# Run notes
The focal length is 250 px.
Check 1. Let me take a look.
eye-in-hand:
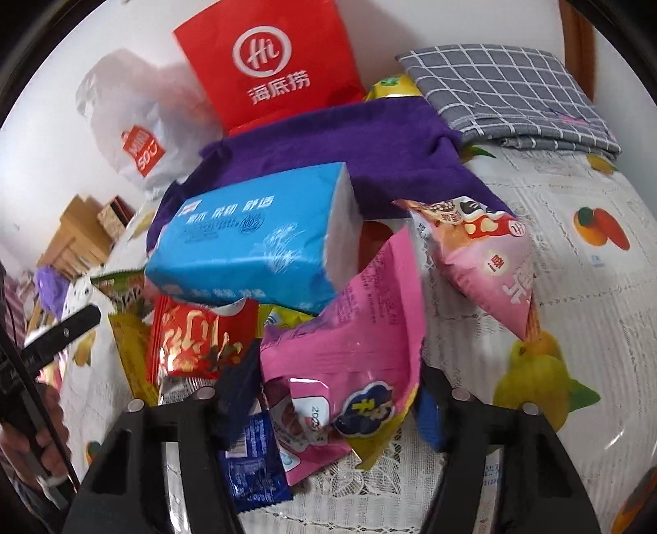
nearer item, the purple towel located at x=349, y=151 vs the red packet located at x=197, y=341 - The red packet.
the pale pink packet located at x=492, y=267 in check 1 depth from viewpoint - 9.9 centimeters.
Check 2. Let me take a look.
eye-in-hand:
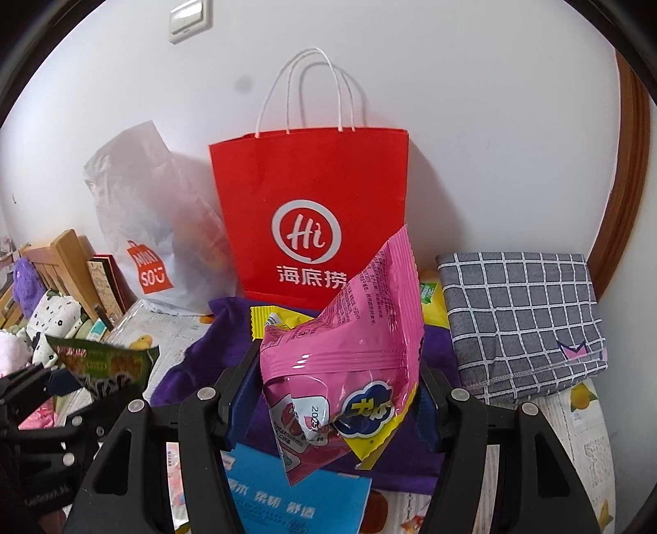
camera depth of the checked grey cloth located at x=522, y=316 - 30.1 centimeters.
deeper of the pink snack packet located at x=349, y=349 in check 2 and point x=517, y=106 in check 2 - Point x=517, y=106 in check 2.
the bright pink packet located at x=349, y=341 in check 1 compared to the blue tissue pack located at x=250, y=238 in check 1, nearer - The bright pink packet.
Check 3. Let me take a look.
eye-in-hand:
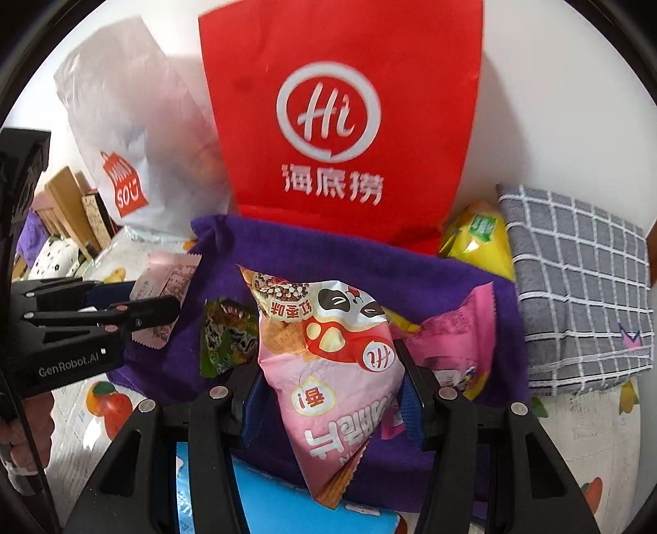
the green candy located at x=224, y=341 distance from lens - 17.6 centimeters.
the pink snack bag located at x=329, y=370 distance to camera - 8.0 centimeters.
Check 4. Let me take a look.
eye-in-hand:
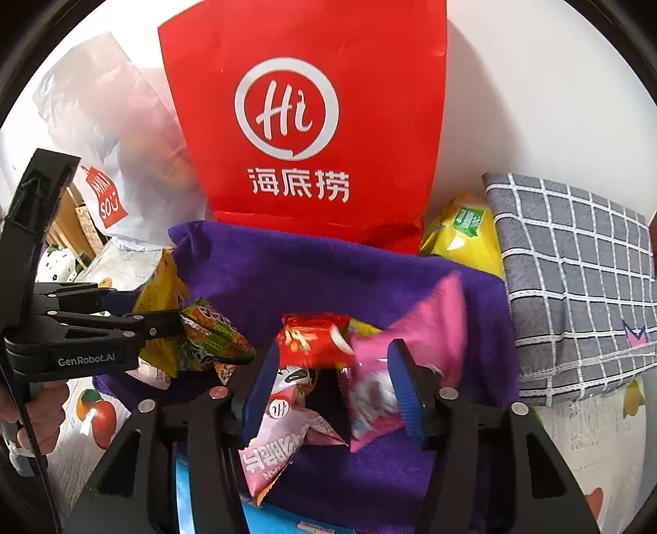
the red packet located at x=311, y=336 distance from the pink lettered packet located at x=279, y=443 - 7.1 centimeters.
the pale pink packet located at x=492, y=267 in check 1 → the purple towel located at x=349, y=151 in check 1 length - 22.6 centimeters.
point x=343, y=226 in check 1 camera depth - 14.5 centimeters.
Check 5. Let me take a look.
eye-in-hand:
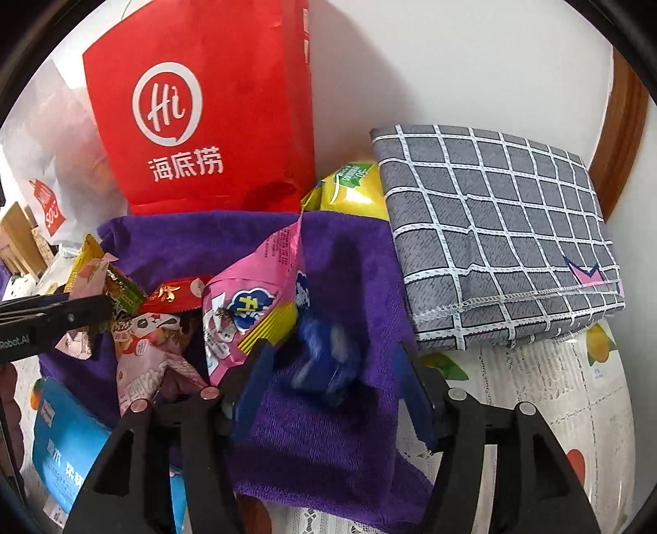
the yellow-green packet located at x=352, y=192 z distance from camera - 22.2 centimeters.
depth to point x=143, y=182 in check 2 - 23.9 centimeters.
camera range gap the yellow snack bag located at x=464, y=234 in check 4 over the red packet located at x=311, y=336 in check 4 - 5.3 centimeters.
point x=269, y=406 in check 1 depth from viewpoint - 8.9 centimeters.
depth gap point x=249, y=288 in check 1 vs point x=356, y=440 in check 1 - 6.0 centimeters.
